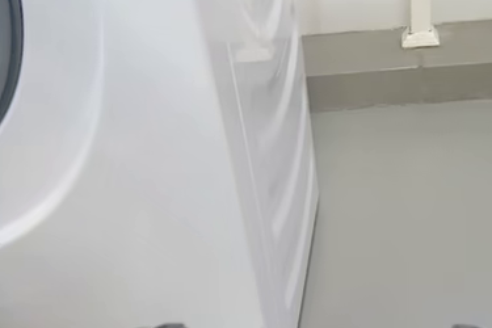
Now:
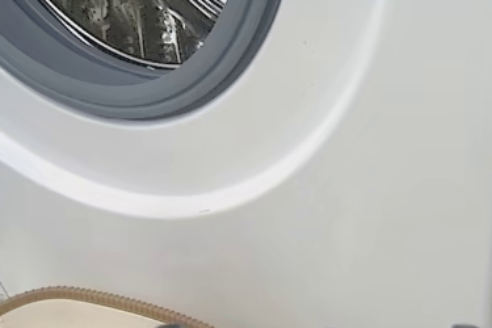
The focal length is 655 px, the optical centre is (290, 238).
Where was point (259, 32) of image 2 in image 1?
[8, 84]
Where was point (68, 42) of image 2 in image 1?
out of view
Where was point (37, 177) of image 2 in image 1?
out of view
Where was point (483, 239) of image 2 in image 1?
[228, 224]
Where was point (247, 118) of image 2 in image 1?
[14, 158]
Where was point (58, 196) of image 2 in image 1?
out of view
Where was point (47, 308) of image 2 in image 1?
out of view
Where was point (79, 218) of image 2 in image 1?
out of view
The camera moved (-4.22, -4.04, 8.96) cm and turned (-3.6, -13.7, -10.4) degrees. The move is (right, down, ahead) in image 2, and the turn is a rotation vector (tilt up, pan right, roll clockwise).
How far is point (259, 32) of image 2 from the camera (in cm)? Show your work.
In image 1: (8, 84)
Lens distortion: small
Without the rotation = (8, 84) rotated by (3.6, 13.7, 10.4) degrees = (209, 19)
Disparity in x = 209 − 259 = -50 px
Pixels from centre = 209 − 290 = -81 px
Depth = (focal length × move right − pixels from centre × move ahead) / disparity = (655 × (-4.22) − (-81) × 8.96) / (-50) = (-2764.1 − (-725.76)) / (-50) = -2038.34 / (-50) = 40.8 cm
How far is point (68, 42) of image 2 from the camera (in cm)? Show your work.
In image 1: out of view, so can't triangulate
Depth ≈ 53.8 cm
